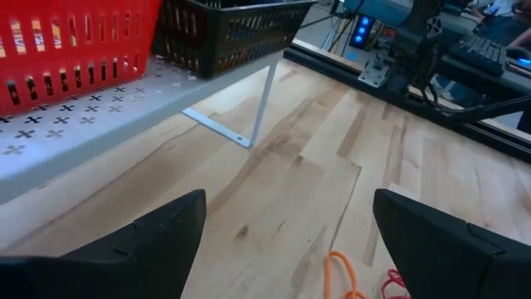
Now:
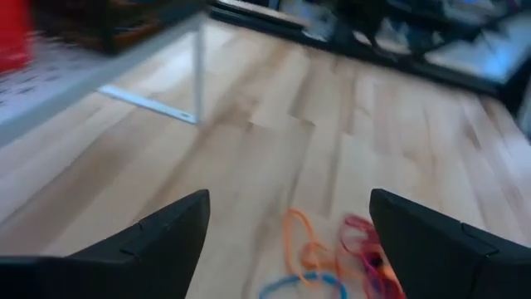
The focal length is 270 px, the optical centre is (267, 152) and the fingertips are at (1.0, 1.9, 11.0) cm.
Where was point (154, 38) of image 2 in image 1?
[241, 67]
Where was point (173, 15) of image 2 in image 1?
[262, 50]
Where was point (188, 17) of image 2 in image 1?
[272, 53]
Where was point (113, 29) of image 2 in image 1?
[219, 56]
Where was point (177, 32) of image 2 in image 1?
[258, 65]
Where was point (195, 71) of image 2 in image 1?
[261, 101]
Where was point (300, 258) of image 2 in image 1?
out of view
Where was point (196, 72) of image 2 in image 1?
[261, 102]
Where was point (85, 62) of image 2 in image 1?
[184, 81]
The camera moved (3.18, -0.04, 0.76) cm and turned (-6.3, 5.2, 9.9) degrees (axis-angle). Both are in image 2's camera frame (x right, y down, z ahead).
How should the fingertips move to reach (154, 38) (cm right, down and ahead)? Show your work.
In image 1: (241, 67)
Lens distortion: small
With the camera's turn undone = (241, 67) rotated by (6.3, -5.2, -9.9) degrees = (197, 40)
Shift in x = 197 - 154 = 43 px
Pixels from centre = 197 - 267 = -70 px
Depth = (focal length * move right - pixels from centre * move ahead) / shift = (270 * 3.18 - (-70) * 0.76) / 43 = (858.6 - (-53.2)) / 43 = 911.8 / 43 = 21.2 cm
Right of the camera = (x - centre x) * depth / focal length = (154 - 267) * 21.2 / 270 = -8.9 cm
Down from the camera = (y - centre y) * depth / focal length = (38 - 152) * 21.2 / 270 = -9.0 cm
From the fingertips = (right, down, depth) - fingertips = (-8.9, -9.0, 21.2) - (1.0, 1.9, 11.0) = (-9.9, -10.9, 10.2) cm
Between the fingers? no
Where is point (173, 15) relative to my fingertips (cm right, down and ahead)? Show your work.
In image 1: (262, 50)
Lens distortion: small
With the camera's turn undone = (262, 50) rotated by (6.3, -5.2, -9.9) degrees = (215, 18)
Shift in x = 215 - 173 = 42 px
Pixels from centre = 215 - 267 = -52 px
Depth = (focal length * move right - pixels from centre * move ahead) / shift = (270 * 3.18 - (-52) * 0.76) / 42 = (858.6 - (-39.52)) / 42 = 898.12 / 42 = 21.4 cm
Right of the camera = (x - centre x) * depth / focal length = (173 - 267) * 21.4 / 270 = -7.5 cm
Down from the camera = (y - centre y) * depth / focal length = (15 - 152) * 21.4 / 270 = -10.9 cm
From the fingertips = (right, down, depth) - fingertips = (-7.5, -10.9, 21.4) - (1.0, 1.9, 11.0) = (-8.5, -12.8, 10.4) cm
Between the fingers? no
